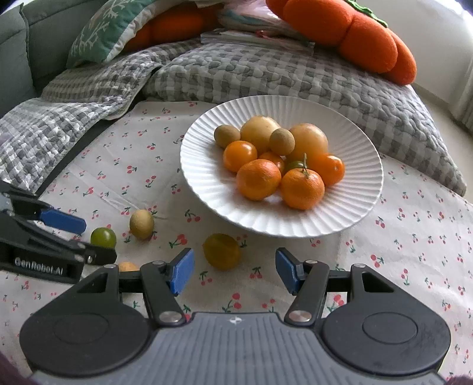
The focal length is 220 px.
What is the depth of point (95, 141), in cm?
30.0
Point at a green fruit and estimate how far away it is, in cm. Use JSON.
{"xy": [103, 237], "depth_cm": 18.0}
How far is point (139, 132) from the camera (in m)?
0.31
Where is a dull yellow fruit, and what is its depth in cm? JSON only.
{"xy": [222, 251], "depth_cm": 17.2}
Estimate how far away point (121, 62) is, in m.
0.35
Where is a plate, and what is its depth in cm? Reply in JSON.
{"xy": [355, 204], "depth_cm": 17.1}
